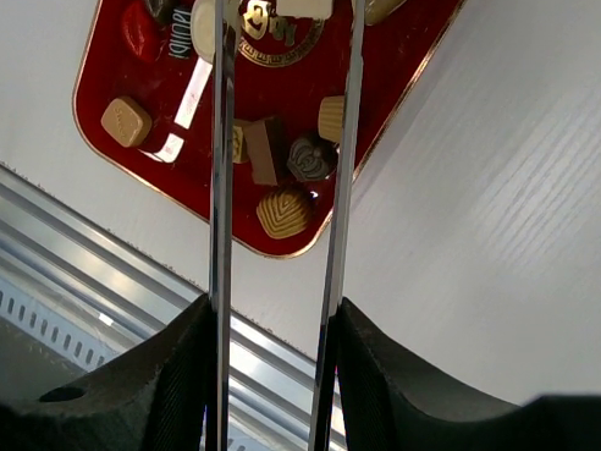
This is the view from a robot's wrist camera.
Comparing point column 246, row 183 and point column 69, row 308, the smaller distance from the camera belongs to point column 246, row 183.
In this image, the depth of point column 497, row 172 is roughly 0.253 m.
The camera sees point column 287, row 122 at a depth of 0.269 m.
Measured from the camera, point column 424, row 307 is 0.289 m away.
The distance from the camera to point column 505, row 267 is 0.269 m.
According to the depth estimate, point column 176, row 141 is 0.290 m from the camera.
